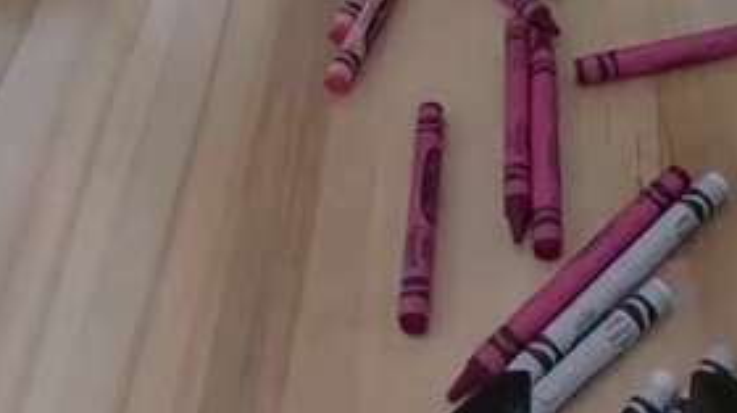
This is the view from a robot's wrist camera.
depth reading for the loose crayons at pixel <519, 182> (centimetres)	24.9
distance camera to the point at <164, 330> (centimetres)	26.8
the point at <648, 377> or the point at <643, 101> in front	point at <648, 377>
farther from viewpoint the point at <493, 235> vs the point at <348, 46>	point at <348, 46>
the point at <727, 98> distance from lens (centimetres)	25.1
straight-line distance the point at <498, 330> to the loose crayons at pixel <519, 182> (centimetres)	4.8
